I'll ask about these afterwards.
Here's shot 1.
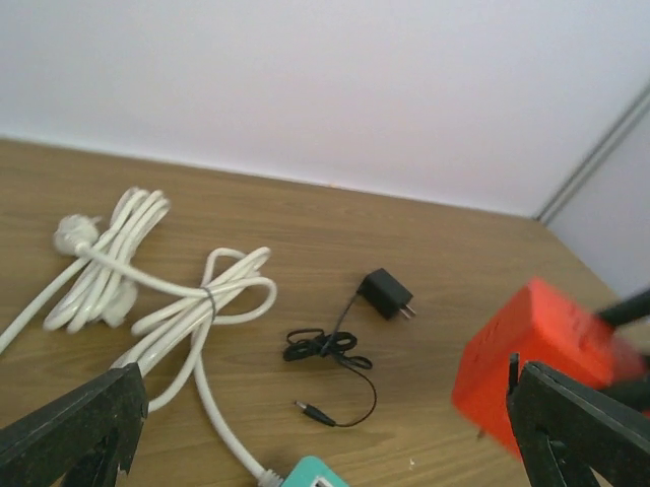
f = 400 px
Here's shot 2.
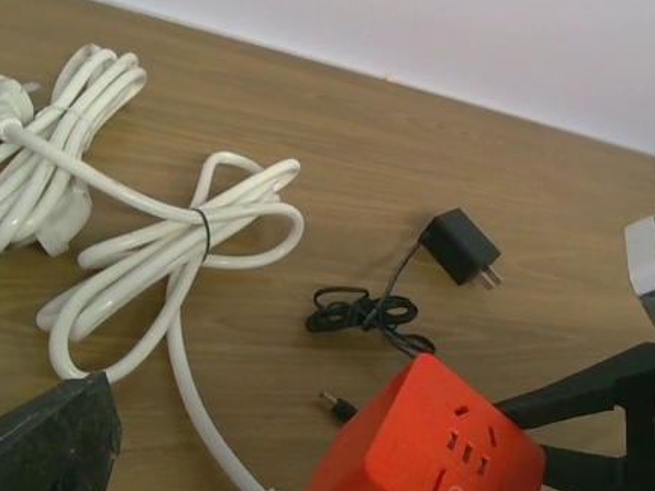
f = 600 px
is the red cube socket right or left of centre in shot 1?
right
